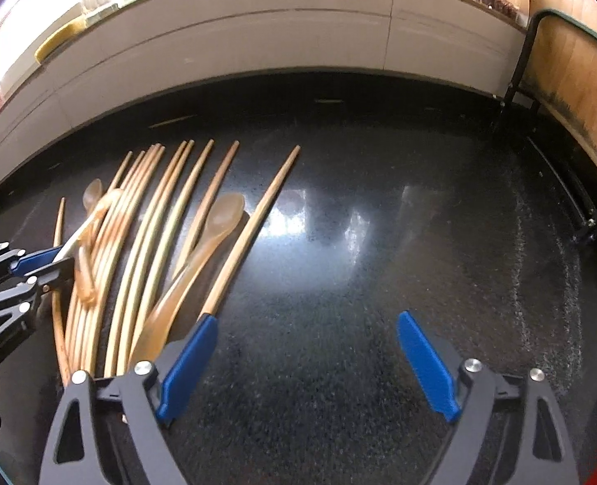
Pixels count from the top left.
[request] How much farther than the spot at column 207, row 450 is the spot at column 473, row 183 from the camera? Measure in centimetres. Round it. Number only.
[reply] 10
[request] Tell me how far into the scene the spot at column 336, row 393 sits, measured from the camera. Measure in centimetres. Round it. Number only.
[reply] 11
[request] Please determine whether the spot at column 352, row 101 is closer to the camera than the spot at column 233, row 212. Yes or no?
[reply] No
